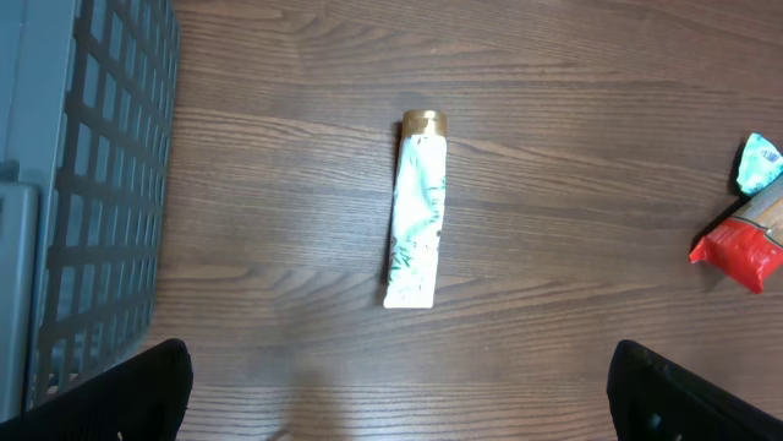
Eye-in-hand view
left or right the white tube at <420, 185> = right
tool tip to the white tube at <420, 185> along axis (millimetres) = 323
